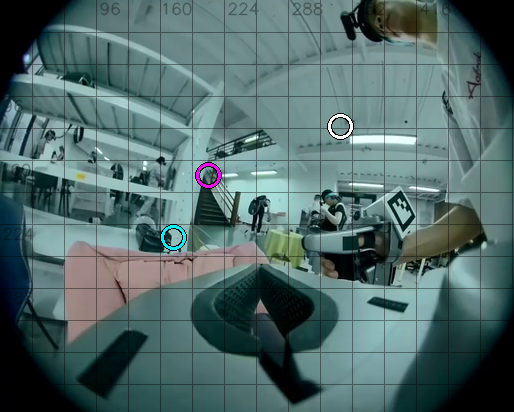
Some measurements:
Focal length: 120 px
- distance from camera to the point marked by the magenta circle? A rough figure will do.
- approx. 18 feet
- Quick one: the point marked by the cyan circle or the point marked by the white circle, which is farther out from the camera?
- the point marked by the white circle
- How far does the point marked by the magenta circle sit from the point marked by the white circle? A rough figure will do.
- approx. 17 feet
